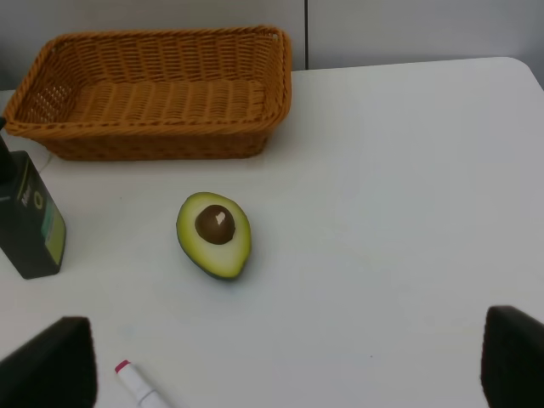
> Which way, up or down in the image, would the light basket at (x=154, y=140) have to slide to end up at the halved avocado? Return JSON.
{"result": "down"}
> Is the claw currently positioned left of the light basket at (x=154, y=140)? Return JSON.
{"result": false}
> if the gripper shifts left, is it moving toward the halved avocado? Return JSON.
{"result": true}
